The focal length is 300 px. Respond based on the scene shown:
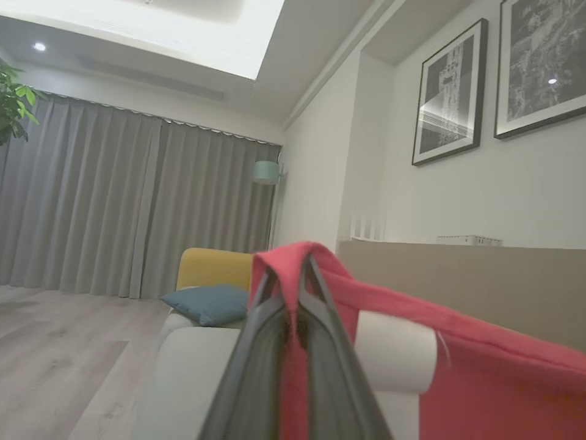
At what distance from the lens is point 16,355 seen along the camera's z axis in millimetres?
1520

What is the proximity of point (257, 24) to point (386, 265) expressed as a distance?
2115 millimetres

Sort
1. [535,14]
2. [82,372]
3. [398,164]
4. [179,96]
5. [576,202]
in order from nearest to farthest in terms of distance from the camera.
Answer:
[576,202], [535,14], [82,372], [398,164], [179,96]

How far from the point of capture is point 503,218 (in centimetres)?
116.5

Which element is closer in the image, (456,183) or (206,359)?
(206,359)

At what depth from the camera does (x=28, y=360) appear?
1490 mm

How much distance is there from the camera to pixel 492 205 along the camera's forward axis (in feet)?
4.01

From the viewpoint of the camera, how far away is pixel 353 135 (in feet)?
6.57

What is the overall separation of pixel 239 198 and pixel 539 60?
3.10 m

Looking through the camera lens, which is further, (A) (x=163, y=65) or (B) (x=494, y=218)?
(A) (x=163, y=65)

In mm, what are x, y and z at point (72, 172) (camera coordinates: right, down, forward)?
(-2406, -526, 3203)

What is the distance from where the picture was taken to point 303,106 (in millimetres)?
3153

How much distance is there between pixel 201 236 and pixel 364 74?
250.3 cm

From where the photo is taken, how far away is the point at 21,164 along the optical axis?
10.009 feet

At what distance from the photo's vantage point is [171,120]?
350.6 cm

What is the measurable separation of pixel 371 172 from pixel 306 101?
55.53 inches

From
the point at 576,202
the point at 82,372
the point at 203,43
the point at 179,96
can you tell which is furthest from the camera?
the point at 179,96

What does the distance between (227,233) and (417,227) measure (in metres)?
2.54

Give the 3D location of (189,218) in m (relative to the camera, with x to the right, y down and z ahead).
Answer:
(-1.236, -0.016, 3.555)

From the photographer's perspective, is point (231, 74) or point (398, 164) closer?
point (398, 164)

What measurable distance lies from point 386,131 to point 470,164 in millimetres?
807

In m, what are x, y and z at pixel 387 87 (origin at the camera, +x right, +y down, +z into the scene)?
(0.652, -0.914, 2.099)

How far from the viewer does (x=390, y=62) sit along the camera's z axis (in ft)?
6.90
